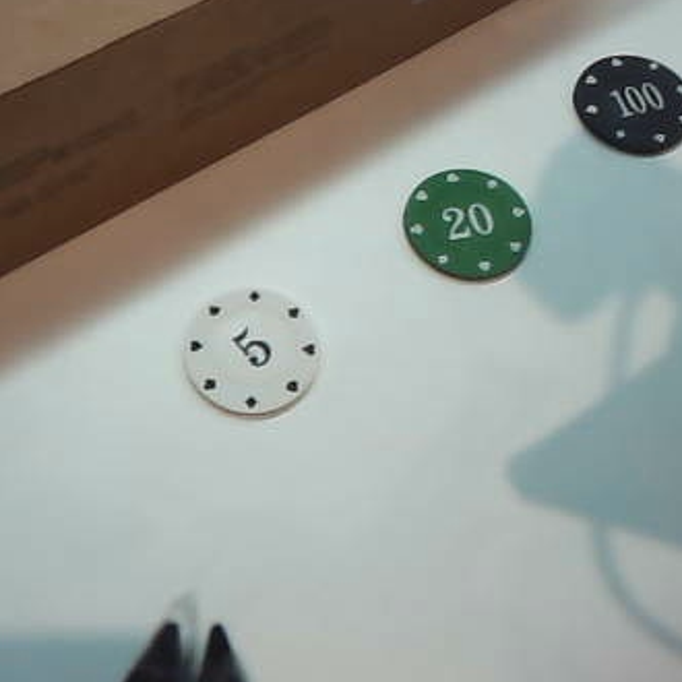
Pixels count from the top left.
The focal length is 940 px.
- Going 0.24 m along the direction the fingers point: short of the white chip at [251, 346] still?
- no
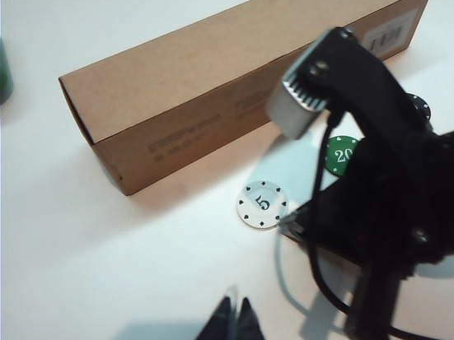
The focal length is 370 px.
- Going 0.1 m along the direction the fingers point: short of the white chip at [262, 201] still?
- yes
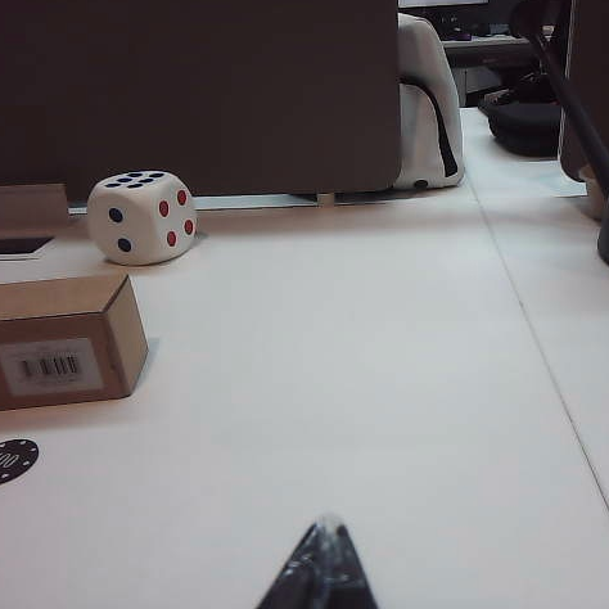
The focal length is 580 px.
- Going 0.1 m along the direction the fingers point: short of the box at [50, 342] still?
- yes
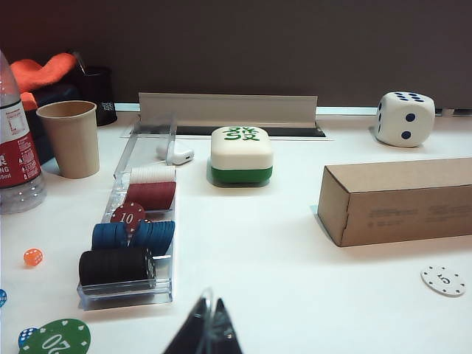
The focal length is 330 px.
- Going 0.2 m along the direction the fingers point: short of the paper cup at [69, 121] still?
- yes
